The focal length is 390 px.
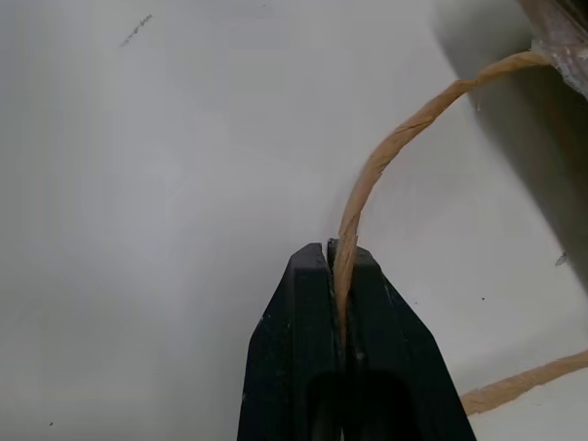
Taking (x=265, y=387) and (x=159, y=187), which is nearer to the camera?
(x=265, y=387)

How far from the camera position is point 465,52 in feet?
0.395

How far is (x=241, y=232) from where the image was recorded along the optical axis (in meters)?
0.104

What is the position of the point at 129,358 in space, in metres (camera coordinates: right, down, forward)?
(-0.041, 0.034, 0.094)

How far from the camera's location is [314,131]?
11.0cm

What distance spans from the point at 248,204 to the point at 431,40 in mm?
78

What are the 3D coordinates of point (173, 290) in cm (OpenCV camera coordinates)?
(-3.1, 1.8, 9.8)

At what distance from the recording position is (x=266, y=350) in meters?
0.065

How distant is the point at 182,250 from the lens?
3.97 inches

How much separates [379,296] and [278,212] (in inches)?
1.67

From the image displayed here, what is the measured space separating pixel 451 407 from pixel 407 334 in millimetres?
13

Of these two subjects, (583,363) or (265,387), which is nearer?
(265,387)

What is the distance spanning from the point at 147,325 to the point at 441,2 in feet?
0.434

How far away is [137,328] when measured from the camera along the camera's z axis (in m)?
0.096

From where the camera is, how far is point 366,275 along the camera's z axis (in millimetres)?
76

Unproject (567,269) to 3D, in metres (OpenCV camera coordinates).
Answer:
(0.078, 0.014, 0.112)

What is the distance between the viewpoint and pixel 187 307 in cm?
9.8

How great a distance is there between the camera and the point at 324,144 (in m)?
0.109

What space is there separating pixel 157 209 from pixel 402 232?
6.6 centimetres

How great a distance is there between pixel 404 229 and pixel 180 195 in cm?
6.1

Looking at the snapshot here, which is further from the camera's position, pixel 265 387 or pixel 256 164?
pixel 256 164
